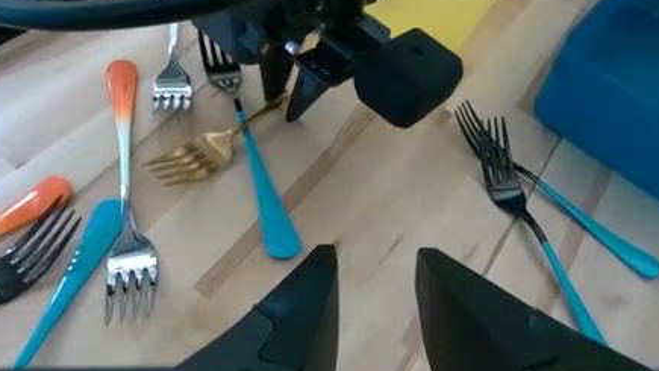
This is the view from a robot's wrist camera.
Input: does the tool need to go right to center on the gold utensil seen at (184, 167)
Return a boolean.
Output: False
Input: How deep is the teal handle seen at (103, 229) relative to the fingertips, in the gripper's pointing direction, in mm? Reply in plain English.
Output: The forward offset of the teal handle seen at (103, 229) from the gripper's fingertips along the tool axis is 154 millimeters.
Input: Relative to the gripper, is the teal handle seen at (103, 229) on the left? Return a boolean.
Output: True
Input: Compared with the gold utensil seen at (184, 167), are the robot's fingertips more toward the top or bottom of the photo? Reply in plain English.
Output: The robot's fingertips are nearer the bottom of the photo than the gold utensil seen at (184, 167).
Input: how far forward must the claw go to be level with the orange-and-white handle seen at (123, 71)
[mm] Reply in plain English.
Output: Counting only the direction the gripper points, the orange-and-white handle seen at (123, 71) is ahead of the jaw tips by 253 millimeters.
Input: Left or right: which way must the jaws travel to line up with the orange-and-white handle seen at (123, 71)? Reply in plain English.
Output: With the gripper as reference, the orange-and-white handle seen at (123, 71) sits to the left.
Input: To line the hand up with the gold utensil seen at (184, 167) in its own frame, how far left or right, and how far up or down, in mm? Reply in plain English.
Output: Aligning the claw with the gold utensil seen at (184, 167) in the tool frame takes 107 millimeters to the left and 42 millimeters down.
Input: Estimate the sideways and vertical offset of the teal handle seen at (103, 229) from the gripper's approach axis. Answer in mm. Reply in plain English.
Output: The in-plane displacement from the gripper axis to the teal handle seen at (103, 229) amounts to 142 millimeters to the left and 65 millimeters down.
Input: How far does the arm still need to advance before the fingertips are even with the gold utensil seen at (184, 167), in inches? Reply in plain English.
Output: Only counting the approach direction, the gold utensil seen at (184, 167) is forward of the fingertip plane by 7.9 inches.
